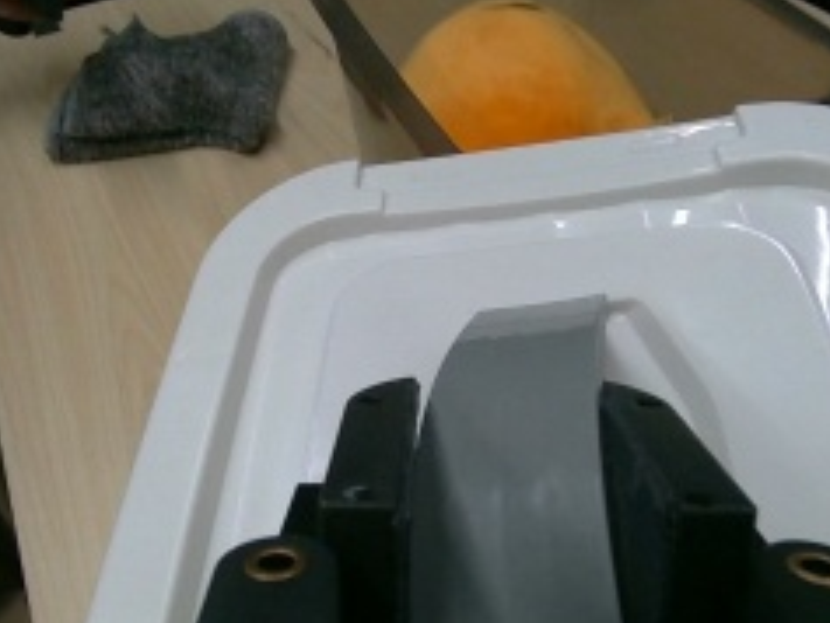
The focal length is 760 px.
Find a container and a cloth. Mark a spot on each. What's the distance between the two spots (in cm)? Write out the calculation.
Container: at (719, 47), depth ~ 32.8 cm
Cloth: at (183, 92), depth ~ 46.7 cm
Gap in the image plane ~ 27.8 cm
Depth gap = 46.7 - 32.8 = 13.9 cm
Straight-line distance = sqrt(gap in the image plane**2 + depth gap**2) = sqrt(27.8**2 + 13.9**2) = 31.1 cm
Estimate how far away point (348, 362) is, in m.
0.159
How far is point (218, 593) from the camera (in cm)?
6.5
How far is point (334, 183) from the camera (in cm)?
19.2
